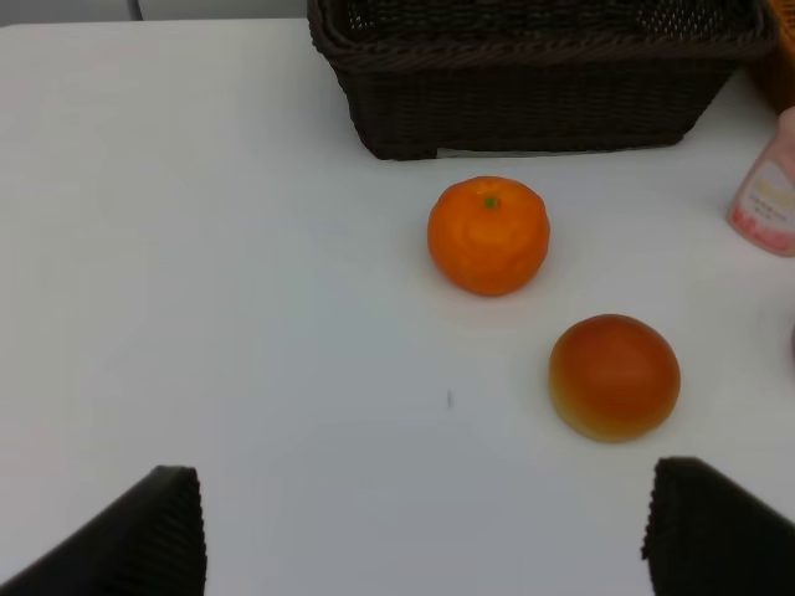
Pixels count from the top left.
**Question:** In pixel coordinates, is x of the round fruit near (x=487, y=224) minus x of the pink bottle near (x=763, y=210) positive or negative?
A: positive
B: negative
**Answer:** B

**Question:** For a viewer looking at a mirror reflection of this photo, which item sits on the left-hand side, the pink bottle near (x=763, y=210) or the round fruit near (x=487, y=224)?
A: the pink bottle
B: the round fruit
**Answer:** A

